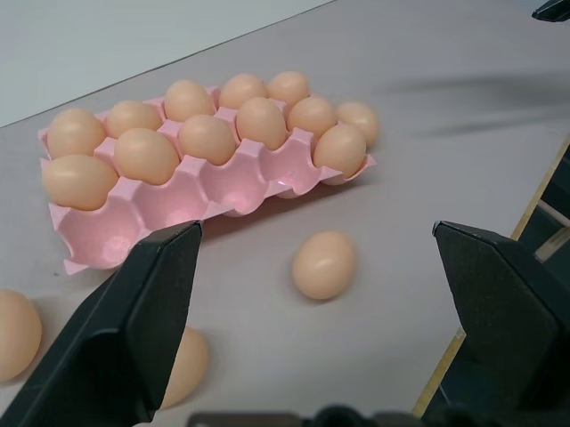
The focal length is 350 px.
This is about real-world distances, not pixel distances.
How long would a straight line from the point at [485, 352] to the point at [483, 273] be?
1.8 centimetres
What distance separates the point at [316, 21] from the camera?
48.7 centimetres
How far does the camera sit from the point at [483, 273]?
8.0 centimetres
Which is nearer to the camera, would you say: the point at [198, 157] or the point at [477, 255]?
The point at [477, 255]
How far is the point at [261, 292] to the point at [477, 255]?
16.1 centimetres
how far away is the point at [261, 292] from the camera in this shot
22.6 centimetres
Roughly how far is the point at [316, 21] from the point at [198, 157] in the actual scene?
34.8 centimetres
